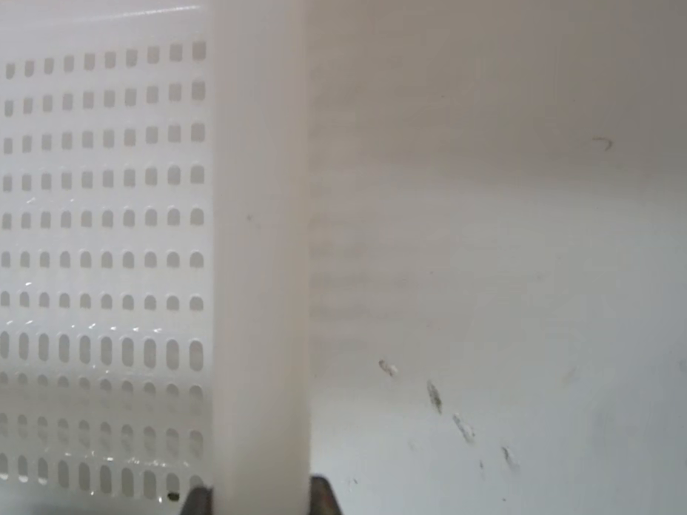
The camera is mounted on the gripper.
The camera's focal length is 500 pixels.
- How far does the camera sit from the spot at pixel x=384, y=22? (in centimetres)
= 19.6
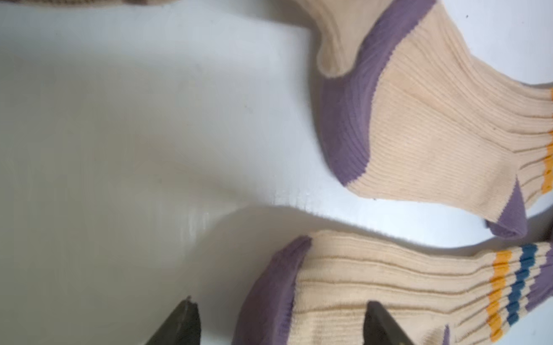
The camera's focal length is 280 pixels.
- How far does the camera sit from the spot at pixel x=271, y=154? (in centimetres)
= 10.5
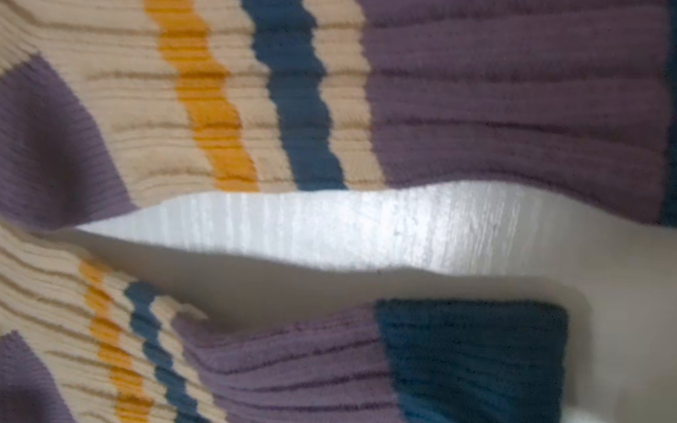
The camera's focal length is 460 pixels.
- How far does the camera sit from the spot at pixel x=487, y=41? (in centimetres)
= 7.8
